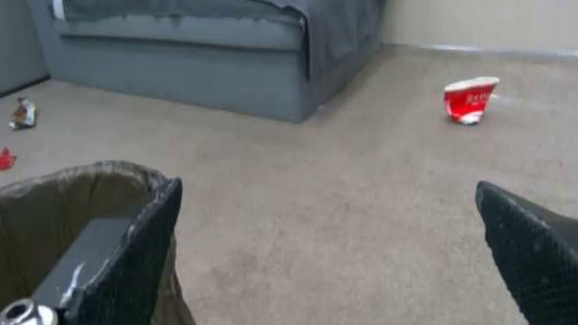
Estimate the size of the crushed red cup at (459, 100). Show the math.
Real size ≈ 11.6 cm
Edge pixels: (444, 100), (488, 100)
Apparent size = 488 − 444 = 44 px
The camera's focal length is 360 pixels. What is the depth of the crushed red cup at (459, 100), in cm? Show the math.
Depth = focal length × real size ÷ apparent size = 360 × 11.6 ÷ 44 = 94.9 cm
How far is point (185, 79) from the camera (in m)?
1.227
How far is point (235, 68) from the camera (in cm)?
109.7
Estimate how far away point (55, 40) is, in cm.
152.8
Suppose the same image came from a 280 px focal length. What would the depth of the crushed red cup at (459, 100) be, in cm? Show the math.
Depth = focal length × real size ÷ apparent size = 280 × 11.6 ÷ 44 = 73.8 cm
